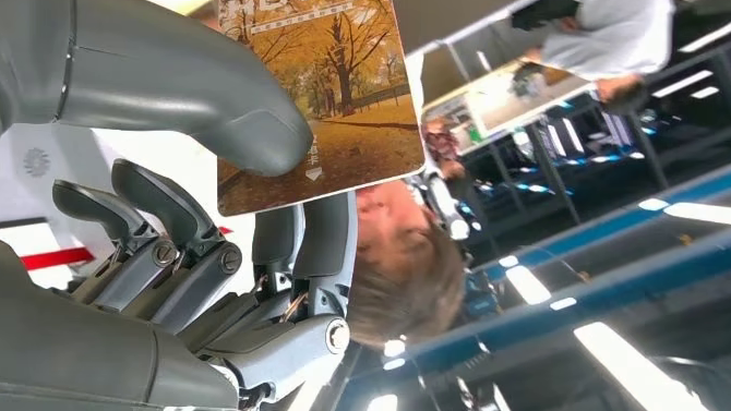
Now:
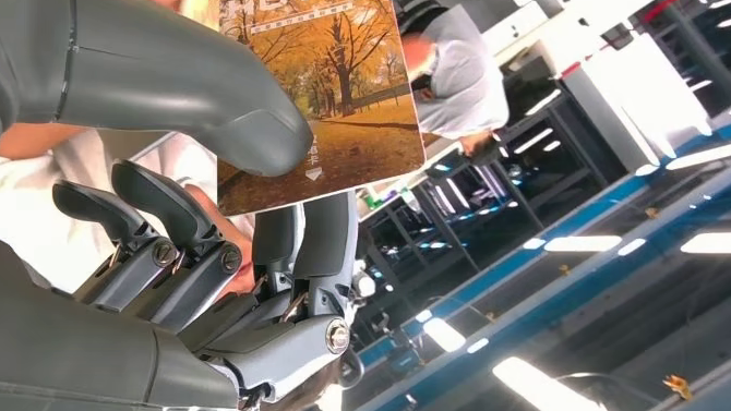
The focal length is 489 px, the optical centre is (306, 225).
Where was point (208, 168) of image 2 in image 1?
hidden
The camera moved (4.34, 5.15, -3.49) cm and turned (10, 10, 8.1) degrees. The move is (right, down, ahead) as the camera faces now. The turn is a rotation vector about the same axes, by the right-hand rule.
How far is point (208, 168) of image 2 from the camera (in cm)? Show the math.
Same point in image 1: hidden, so can't triangulate
Depth ~ 68.7 cm
